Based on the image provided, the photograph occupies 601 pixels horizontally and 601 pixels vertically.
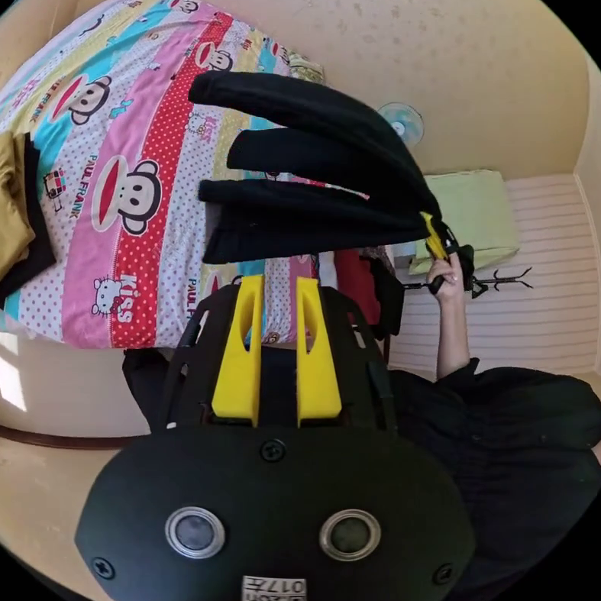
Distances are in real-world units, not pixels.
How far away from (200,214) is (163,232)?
0.11 metres

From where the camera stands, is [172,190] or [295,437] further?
[172,190]

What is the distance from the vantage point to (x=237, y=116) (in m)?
0.54

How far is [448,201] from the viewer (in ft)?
5.63

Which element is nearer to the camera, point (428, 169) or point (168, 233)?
point (168, 233)

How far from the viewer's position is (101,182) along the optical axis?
0.30 m

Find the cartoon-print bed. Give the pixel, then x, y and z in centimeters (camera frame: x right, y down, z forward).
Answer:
(134,138), at (-40.7, -39.7, 33.1)

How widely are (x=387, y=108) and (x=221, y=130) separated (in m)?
1.18

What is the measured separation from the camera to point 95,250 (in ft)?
1.01

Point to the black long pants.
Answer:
(310, 161)

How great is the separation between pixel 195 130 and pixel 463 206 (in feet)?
7.56

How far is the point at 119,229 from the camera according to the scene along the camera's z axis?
0.35m

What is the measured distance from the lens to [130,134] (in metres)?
0.32

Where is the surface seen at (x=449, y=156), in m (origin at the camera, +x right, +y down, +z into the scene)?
(1.438, -1.303, 1.451)

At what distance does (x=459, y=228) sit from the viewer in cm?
170.7

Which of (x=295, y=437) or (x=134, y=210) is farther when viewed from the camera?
(x=134, y=210)

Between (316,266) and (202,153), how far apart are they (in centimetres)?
55.4

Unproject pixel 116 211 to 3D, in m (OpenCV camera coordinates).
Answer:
(-0.406, -0.192, 0.336)

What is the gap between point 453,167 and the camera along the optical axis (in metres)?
1.58
